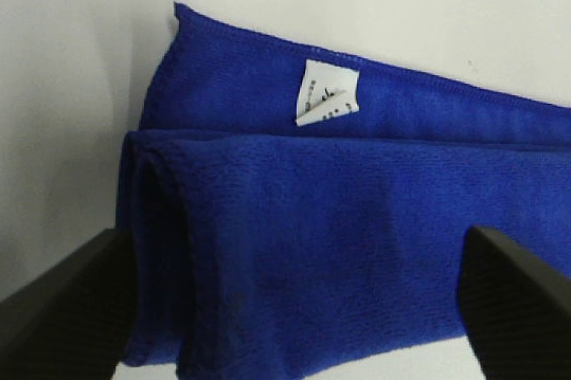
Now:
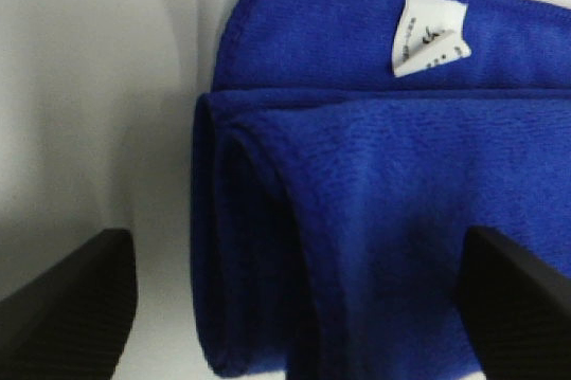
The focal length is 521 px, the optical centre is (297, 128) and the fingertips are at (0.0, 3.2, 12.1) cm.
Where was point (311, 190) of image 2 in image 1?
[199, 190]
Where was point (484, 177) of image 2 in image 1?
[357, 199]
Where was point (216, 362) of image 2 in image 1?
[125, 349]
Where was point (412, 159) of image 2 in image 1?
[292, 178]
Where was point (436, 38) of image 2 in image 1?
[332, 96]
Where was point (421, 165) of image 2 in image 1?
[299, 184]
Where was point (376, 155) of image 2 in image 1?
[260, 172]
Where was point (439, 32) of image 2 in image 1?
[335, 92]
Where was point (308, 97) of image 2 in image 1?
[216, 135]
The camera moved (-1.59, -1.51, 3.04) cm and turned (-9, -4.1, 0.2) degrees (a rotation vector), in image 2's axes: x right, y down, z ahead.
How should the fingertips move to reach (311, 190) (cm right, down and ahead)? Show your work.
In image 1: (199, 190)
Lens distortion: small
Without the rotation = (199, 190) rotated by (9, 4.1, -0.2) degrees = (238, 108)
Disparity in y = 108 - 190 = -82 px
Pixels from centre = 108 - 128 = -20 px
Depth = (focal length * move down - pixels from centre * move ahead) / disparity = (521 * (-1.51) - (-20) * 3.04) / (-82) = (-786.71 - (-60.8)) / (-82) = -725.91 / (-82) = 8.9 cm
Right of the camera = (x - centre x) * depth / focal length = (311 - 297) * 8.9 / 521 = 0.2 cm
Down from the camera = (y - centre y) * depth / focal length = (190 - 128) * 8.9 / 521 = 1.1 cm
From the fingertips = (right, down, depth) - fingertips = (0.2, 1.1, 8.9) - (0.0, 3.2, 12.1) = (0.2, -2.1, -3.2) cm
Between the fingers? no
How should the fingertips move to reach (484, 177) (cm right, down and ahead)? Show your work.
In image 1: (357, 199)
Lens distortion: small
Without the rotation = (357, 199) rotated by (9, 4.1, -0.2) degrees = (395, 117)
Disparity in x = 395 - 484 = -89 px
Pixels from centre = 395 - 297 = 98 px
Depth = (focal length * move right - pixels from centre * move ahead) / disparity = (521 * (-1.59) - 98 * 3.04) / (-89) = (-828.39 - 297.92) / (-89) = -1126.31 / (-89) = 12.7 cm
Right of the camera = (x - centre x) * depth / focal length = (484 - 297) * 12.7 / 521 = 4.6 cm
Down from the camera = (y - centre y) * depth / focal length = (177 - 128) * 12.7 / 521 = 1.2 cm
From the fingertips = (right, down, depth) - fingertips = (4.6, 1.2, 12.7) - (0.0, 3.2, 12.1) = (4.6, -2.0, 0.6) cm
Between the fingers? maybe
